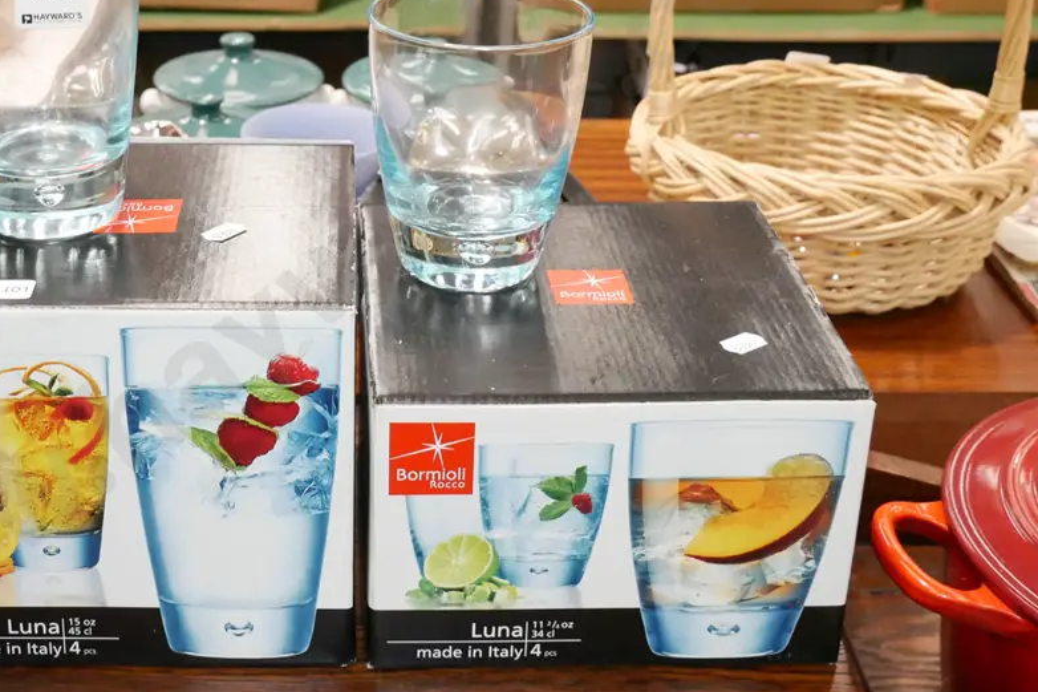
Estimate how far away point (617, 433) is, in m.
0.599
